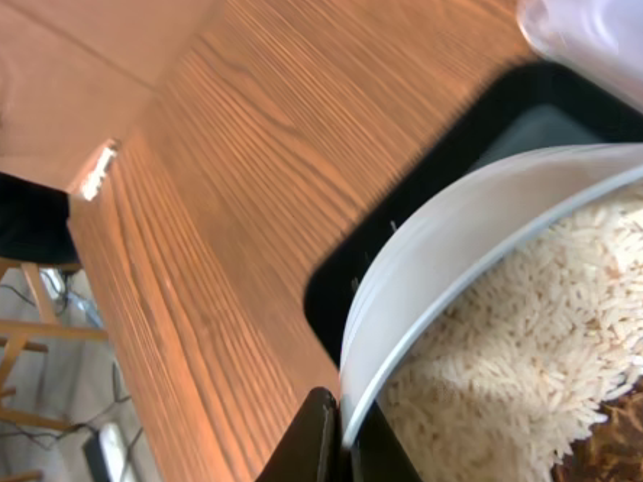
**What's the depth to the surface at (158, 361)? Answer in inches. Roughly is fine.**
16 inches

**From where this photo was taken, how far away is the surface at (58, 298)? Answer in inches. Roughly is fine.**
79 inches

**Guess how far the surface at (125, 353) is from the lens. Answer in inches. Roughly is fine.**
17 inches

